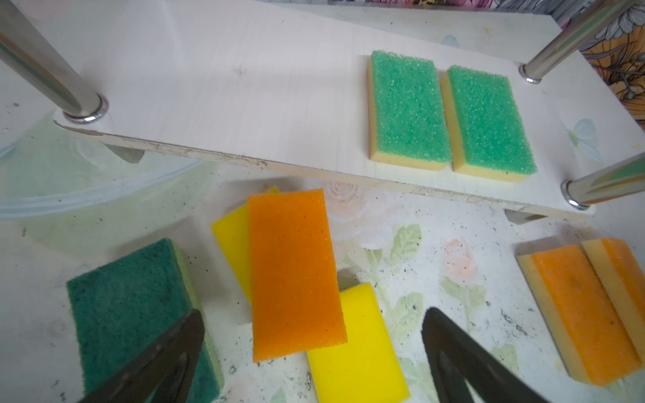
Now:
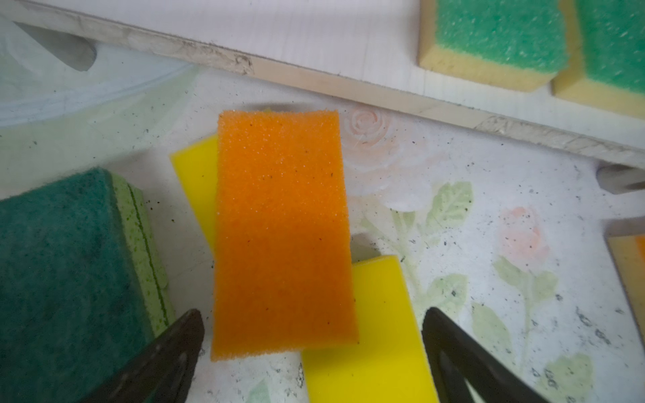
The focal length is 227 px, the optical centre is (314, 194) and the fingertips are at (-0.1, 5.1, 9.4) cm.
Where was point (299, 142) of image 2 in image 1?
[299, 211]
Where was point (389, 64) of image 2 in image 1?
[352, 159]
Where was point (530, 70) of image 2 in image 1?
[434, 161]
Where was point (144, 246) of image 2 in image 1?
[193, 291]
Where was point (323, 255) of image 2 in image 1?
[320, 285]
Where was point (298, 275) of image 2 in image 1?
[305, 300]
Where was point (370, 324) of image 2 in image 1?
[354, 332]
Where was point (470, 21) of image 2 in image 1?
[395, 138]
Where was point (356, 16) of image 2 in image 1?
[329, 131]
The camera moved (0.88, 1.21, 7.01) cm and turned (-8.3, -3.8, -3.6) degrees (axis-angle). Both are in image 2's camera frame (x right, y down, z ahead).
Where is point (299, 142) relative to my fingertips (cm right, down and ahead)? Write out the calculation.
Same point in image 1: (299, 211)
Lens distortion: small, but non-square pixels can throw off triangulation
Depth by eye ≈ 12.6 cm
Right of the camera ≈ -0.9 cm
Down from the camera ≈ -2.7 cm
Offset = (right, down, depth) - fingertips = (-0.9, -2.7, 12.6) - (-0.1, 5.1, 9.4) = (-0.8, -7.8, 3.2) cm
If I closed now, would that point be between the fingertips? no
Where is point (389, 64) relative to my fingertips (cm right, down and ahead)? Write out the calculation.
Same point in image 1: (352, 159)
Lens distortion: small
With the camera's turn undone = (352, 159) rotated by (8.3, 3.8, 3.6) degrees = (373, 127)
Shift in y = 127 - 64 = 63 px
Pixels from centre = 127 - 194 = -67 px
Depth = (focal length × move down - pixels from centre × move ahead) / shift = (227 × 1.21 - (-67) × 7.01) / 63 = (274.67 - (-469.67)) / 63 = 744.34 / 63 = 11.8 cm
Right of the camera ≈ 3.9 cm
Down from the camera ≈ -6.3 cm
Offset = (right, down, depth) - fingertips = (3.9, -6.3, 11.8) - (-0.1, 5.1, 9.4) = (4.0, -11.4, 2.4) cm
If I closed now, would that point be between the fingertips? no
